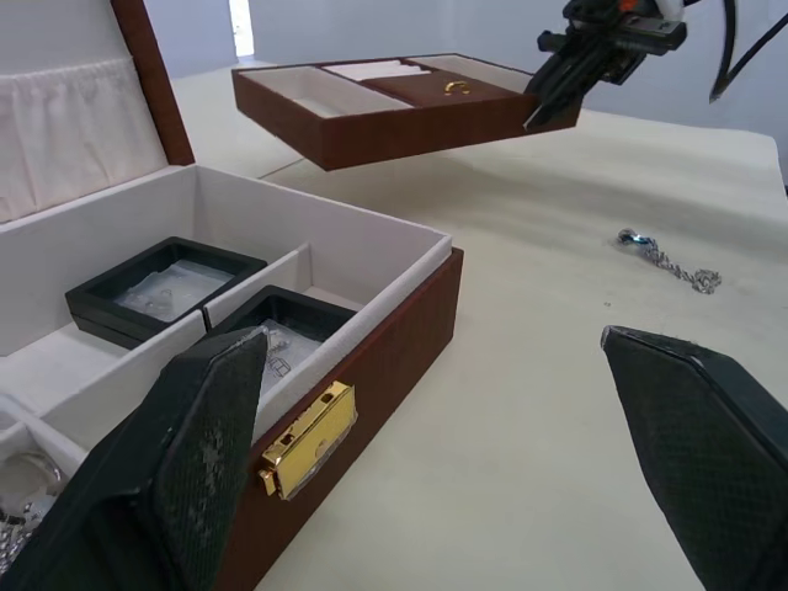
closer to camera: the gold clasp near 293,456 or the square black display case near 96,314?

the gold clasp

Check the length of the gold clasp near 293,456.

about 1.4 in

